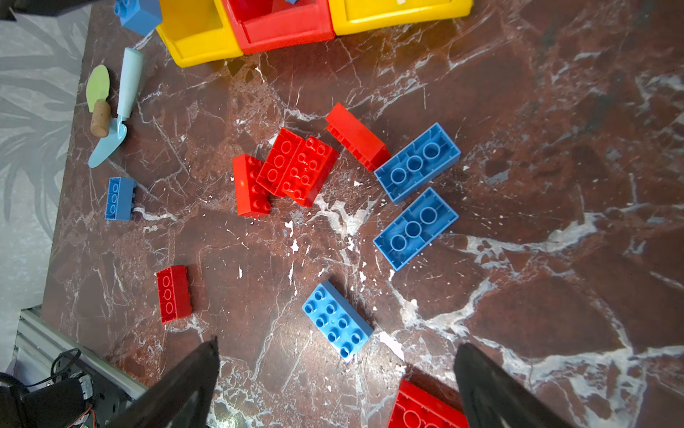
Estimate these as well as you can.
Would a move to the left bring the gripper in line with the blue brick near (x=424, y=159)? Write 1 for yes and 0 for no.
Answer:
0
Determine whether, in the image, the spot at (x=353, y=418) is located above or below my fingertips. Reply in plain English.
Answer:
The spot at (x=353, y=418) appears below the fingertips in the image.
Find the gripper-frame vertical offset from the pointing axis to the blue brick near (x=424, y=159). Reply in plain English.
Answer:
Should be 3.5 cm up.
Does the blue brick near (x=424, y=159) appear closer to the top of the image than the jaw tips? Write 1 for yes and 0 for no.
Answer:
1.
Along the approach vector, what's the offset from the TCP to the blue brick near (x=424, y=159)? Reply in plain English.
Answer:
14.6 cm ahead.
